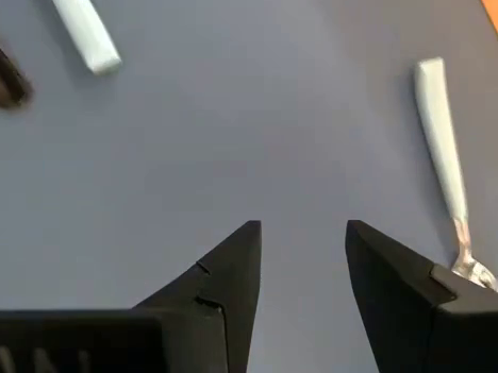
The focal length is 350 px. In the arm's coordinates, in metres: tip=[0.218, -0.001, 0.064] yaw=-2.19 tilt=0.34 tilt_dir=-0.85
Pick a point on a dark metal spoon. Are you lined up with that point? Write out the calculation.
Dark metal spoon: pixel (10, 90)
Spot straight below the gripper: (287, 211)
Error right in the image ≈ -0.133 m
Error up in the image ≈ 0.060 m
Image right, in the arm's axes = (cos(yaw), sin(yaw)) = (cos(-2.19), sin(-2.19)) = (-0.580, -0.814)
Image up, in the arm's axes = (-sin(yaw), cos(yaw)) = (0.814, -0.580)
Move = error right × image right + error up × image up = -0.133 × (-0.580, -0.814) + 0.060 × (0.814, -0.580) = (0.126, 0.073) m
Target = tip + move = (0.218, -0.001) + (0.126, 0.073) = (0.344, 0.072) m
Distance to move = √(0.126² + 0.073²) = 0.146 m
Lined up (within 0.02 m)? 0.146 ≥ 0.02, so no
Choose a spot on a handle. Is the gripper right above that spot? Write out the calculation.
Handle: pixel (83, 22)
Spot straight below the gripper: (287, 211)
Error right in the image ≈ -0.096 m
Error up in the image ≈ 0.090 m
Image right, in the arm's axes = (cos(yaw), sin(yaw)) = (cos(-2.19), sin(-2.19)) = (-0.580, -0.814)
Image up, in the arm's axes = (-sin(yaw), cos(yaw)) = (0.814, -0.580)
Move = error right × image right + error up × image up = -0.096 × (-0.580, -0.814) + 0.090 × (0.814, -0.580) = (0.129, 0.026) m
Target = tip + move = (0.218, -0.001) + (0.129, 0.026) = (0.347, 0.025) m
Distance to move = √(0.129² + 0.026²) = 0.132 m
Lined up (within 0.02 m)? 0.132 ≥ 0.02, so no
